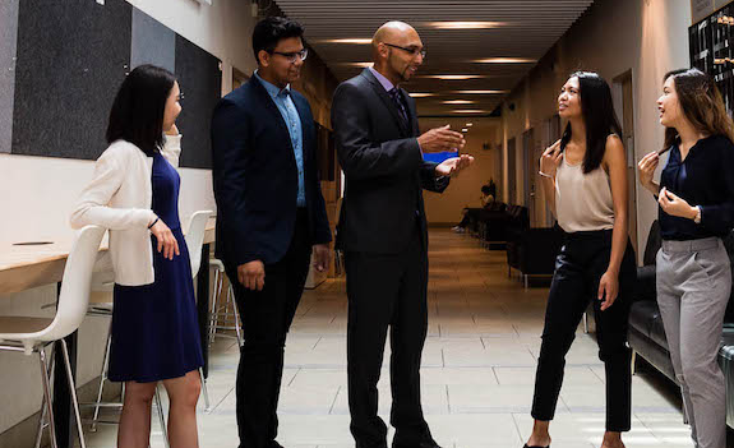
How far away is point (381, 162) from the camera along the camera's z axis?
249 centimetres

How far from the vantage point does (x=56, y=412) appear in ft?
8.87

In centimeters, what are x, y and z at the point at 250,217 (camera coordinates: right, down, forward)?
(-41, -2, 257)

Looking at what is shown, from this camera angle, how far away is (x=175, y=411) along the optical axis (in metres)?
2.36

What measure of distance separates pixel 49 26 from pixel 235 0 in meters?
4.02

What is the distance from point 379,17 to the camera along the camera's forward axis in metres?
8.72

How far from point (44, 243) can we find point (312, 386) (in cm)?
172

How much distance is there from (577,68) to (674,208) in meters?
8.15

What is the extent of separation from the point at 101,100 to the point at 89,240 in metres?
2.21

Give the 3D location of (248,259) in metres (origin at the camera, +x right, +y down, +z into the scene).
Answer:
(-0.41, 0.12, 2.52)

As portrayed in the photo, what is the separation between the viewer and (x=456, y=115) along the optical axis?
22215 mm

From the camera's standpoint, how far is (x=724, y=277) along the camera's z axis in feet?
7.65

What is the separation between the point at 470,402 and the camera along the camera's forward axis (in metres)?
3.89

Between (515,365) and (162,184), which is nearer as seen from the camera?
(162,184)

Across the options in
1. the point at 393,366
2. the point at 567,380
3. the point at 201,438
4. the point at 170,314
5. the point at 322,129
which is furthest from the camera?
the point at 322,129

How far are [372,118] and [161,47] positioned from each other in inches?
129

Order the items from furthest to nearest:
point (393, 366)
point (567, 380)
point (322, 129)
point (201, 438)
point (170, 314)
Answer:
point (322, 129) > point (567, 380) > point (201, 438) > point (393, 366) > point (170, 314)

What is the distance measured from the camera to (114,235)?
226 cm

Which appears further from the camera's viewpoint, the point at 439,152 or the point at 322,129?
the point at 322,129

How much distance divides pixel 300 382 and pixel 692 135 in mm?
2794

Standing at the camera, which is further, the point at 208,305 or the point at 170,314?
the point at 208,305

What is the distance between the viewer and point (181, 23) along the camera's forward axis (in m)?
5.85

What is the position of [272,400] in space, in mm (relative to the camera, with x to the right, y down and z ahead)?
(-357, 670, 2764)
